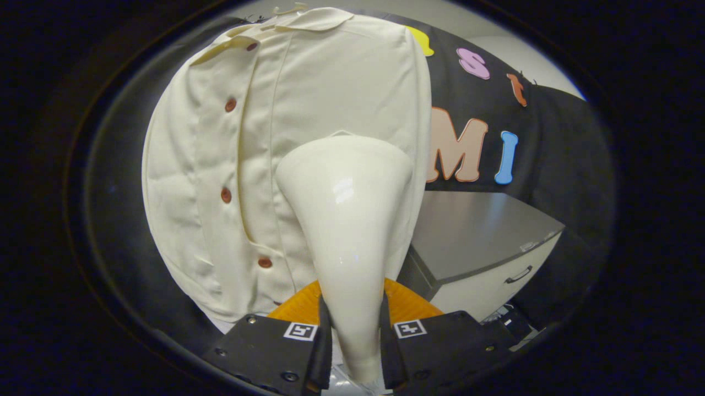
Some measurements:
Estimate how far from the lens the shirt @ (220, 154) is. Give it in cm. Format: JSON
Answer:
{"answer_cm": 12.9}
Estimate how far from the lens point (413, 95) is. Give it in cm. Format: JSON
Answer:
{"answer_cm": 14.0}
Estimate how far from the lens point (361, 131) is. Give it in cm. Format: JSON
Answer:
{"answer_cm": 13.9}
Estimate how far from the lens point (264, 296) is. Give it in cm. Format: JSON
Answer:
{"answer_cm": 16.5}
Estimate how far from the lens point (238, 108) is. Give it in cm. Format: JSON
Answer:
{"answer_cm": 11.6}
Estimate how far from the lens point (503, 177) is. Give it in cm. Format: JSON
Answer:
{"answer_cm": 65.8}
